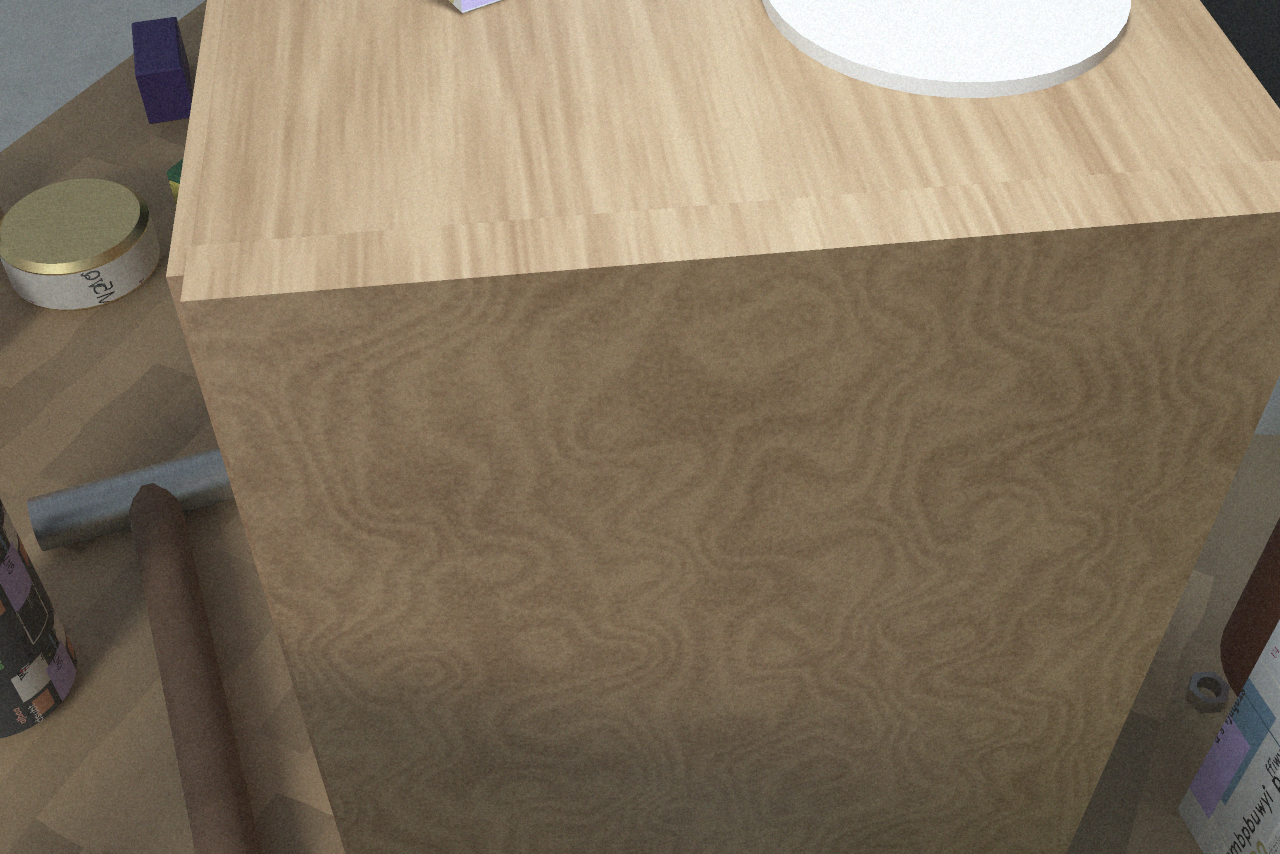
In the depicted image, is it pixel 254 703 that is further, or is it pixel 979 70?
pixel 254 703

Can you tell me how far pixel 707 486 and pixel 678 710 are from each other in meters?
0.09

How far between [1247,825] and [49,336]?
0.65 meters

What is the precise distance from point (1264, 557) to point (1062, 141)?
1.259ft

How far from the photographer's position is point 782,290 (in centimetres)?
28.7

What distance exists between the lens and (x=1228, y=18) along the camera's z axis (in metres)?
0.93

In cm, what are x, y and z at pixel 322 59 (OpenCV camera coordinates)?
(-7.1, -8.2, 32.7)

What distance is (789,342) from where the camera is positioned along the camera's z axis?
0.30m

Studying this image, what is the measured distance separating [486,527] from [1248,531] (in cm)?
51.5

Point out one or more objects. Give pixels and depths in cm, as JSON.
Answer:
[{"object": "nut", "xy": [1210, 684], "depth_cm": 65.4}, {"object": "hammer", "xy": [171, 624], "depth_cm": 65.0}]

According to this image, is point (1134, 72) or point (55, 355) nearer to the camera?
point (1134, 72)

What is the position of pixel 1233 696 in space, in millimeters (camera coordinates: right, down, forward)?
(265, 121, 654)

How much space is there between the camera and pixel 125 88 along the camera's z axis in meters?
0.98

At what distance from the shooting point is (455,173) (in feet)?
0.98

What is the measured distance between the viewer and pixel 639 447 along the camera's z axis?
315mm

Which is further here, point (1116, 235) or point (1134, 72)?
point (1134, 72)

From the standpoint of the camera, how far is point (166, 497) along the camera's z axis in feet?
2.31

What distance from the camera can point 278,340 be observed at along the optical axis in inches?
11.04
